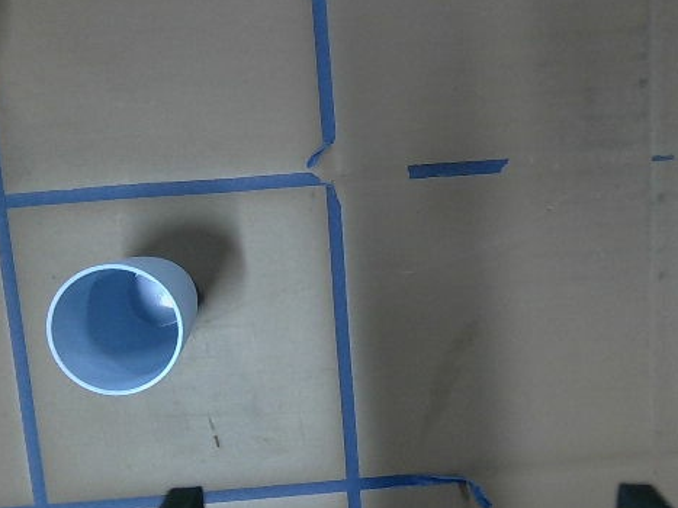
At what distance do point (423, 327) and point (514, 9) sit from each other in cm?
24.1

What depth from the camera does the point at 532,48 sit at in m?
0.48

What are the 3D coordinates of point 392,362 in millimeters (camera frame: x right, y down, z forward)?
(41, 83, 512)

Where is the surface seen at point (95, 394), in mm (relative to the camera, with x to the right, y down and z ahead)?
(-184, 106, 515)

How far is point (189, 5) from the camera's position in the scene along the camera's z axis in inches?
18.58

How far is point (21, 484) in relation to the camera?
0.52 metres

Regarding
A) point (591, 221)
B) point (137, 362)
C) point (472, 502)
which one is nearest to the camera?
point (137, 362)

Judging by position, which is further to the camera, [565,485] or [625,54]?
[565,485]

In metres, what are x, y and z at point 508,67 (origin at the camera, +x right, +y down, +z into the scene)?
(0.123, -0.135, 0.480)

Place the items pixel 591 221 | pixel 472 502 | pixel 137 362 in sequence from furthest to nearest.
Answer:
pixel 472 502 > pixel 591 221 > pixel 137 362

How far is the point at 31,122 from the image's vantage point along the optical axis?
1.586ft

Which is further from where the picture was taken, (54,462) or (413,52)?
(54,462)

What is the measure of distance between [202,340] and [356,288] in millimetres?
122

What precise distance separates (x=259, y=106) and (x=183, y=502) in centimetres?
38.1

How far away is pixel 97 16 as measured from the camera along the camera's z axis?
1.551ft

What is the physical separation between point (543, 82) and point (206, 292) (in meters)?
0.29

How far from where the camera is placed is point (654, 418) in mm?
520

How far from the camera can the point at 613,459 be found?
52.5 cm

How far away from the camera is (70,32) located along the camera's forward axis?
0.47m

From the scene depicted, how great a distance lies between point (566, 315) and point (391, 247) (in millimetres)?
145

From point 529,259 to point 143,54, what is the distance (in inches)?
12.47

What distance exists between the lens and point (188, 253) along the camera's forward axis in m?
0.50
